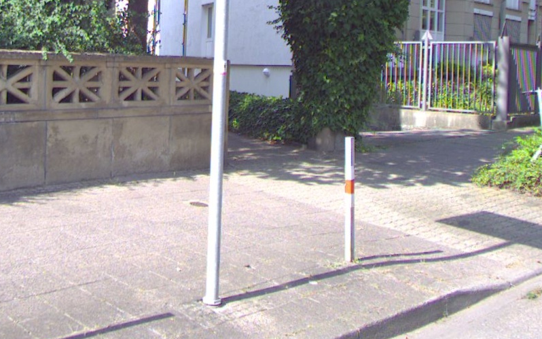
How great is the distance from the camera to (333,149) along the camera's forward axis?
36.6 ft

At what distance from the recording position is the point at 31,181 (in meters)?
6.70

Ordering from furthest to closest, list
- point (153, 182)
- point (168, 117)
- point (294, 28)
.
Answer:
1. point (294, 28)
2. point (168, 117)
3. point (153, 182)

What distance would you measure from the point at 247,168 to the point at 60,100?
271 centimetres

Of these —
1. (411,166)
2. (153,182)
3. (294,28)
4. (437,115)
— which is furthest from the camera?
(437,115)

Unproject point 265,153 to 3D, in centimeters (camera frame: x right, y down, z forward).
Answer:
(-11, -23, 1035)

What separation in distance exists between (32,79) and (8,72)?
0.39 m

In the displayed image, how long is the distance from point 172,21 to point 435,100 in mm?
16792

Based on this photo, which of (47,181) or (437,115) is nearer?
(47,181)

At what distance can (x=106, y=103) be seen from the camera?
7419mm

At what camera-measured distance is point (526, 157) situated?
9519mm

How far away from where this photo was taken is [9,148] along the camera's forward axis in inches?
253

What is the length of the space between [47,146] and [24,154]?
286mm

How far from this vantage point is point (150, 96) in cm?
801

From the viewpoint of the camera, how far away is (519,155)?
31.4 feet

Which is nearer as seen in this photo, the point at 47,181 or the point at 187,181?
the point at 47,181

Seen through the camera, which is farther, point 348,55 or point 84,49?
point 348,55

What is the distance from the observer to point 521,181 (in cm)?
931

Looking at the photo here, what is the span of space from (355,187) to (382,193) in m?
0.30

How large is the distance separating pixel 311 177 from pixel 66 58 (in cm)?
343

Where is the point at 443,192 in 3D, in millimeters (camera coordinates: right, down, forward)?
(1938, 229, 8584)

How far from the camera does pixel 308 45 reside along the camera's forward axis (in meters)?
10.9

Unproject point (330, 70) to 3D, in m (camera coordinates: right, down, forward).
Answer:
(0.89, -1.47, 10.74)
